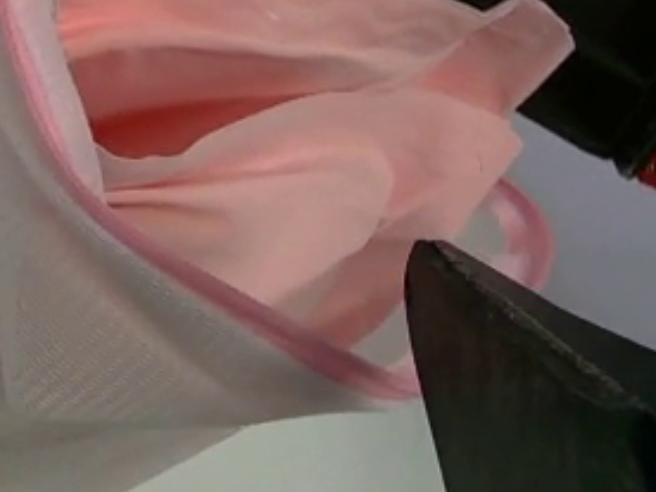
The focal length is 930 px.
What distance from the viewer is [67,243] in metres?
0.140

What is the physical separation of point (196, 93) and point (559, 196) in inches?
25.71

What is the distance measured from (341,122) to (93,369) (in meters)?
0.085

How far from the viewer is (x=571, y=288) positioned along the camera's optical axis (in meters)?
0.821

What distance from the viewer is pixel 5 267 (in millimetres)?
147

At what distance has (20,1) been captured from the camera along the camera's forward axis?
13.5 cm

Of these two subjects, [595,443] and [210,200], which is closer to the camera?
[595,443]

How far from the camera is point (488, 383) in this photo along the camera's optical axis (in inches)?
4.65

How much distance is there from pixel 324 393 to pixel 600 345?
0.059m

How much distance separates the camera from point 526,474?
10.7 cm

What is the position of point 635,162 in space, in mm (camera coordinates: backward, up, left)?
(-268, 23, -82)

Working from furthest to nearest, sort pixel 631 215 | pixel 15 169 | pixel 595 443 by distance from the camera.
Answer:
1. pixel 631 215
2. pixel 15 169
3. pixel 595 443

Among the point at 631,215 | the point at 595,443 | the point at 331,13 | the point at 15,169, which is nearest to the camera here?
the point at 595,443

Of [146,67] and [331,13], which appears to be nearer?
[146,67]

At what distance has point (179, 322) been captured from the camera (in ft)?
0.475

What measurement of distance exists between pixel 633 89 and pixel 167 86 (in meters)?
0.142

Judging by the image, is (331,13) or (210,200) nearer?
(210,200)

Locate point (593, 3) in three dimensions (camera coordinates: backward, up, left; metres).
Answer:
(-0.265, 0.067, -0.072)

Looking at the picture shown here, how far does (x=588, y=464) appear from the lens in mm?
92

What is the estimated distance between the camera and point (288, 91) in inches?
8.09

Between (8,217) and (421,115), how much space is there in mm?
111

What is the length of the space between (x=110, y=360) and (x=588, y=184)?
2.289ft

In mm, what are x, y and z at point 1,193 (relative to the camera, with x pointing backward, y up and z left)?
(-141, 8, 51)
